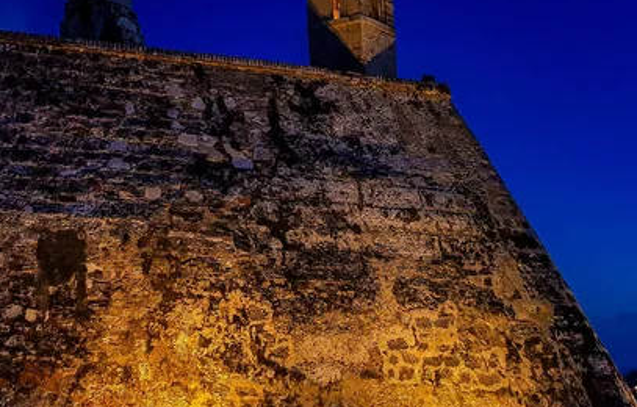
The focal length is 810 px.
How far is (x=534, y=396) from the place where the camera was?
8842mm

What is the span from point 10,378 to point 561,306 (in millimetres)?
6220

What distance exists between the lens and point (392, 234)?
31.7 ft

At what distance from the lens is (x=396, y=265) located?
30.8 feet

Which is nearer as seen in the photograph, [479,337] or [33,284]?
[33,284]

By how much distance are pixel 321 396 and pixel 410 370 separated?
3.59ft

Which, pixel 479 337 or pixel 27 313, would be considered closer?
pixel 27 313

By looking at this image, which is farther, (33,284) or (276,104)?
(276,104)

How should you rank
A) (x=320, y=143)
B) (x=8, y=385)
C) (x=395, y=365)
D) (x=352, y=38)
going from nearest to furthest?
(x=8, y=385) → (x=395, y=365) → (x=320, y=143) → (x=352, y=38)

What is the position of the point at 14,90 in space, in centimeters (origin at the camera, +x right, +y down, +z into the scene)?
(-331, -124, 897)

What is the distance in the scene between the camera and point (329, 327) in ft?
28.1

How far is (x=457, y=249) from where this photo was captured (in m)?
9.87

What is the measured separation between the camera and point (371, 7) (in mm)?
15437

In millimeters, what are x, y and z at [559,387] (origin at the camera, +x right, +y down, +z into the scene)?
(2697, 2057, 8997)

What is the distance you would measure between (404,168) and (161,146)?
3187 millimetres

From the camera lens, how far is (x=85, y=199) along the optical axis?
8.36 metres

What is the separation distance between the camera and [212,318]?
26.6ft

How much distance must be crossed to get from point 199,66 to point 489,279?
4.49 metres

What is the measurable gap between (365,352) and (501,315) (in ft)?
6.15

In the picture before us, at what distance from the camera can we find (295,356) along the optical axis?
824 centimetres

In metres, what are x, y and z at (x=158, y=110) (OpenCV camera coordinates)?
(-1.86, -1.09, 9.52)

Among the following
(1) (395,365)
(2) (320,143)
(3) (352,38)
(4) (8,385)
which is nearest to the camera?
(4) (8,385)

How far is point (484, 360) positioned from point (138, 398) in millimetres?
3776
